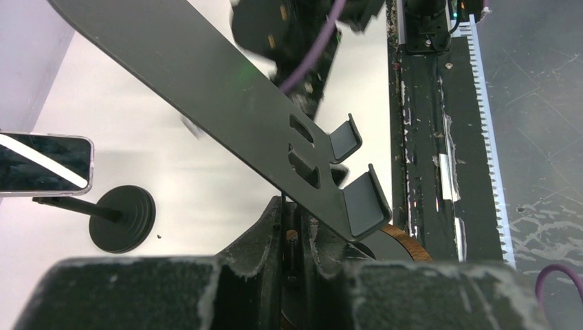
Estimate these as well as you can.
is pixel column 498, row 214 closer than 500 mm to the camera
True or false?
true
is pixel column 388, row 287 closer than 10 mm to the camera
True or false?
false
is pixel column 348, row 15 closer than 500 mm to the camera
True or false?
true
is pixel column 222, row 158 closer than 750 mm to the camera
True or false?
true
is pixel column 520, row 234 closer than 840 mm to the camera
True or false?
true
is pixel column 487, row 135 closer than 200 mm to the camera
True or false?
false
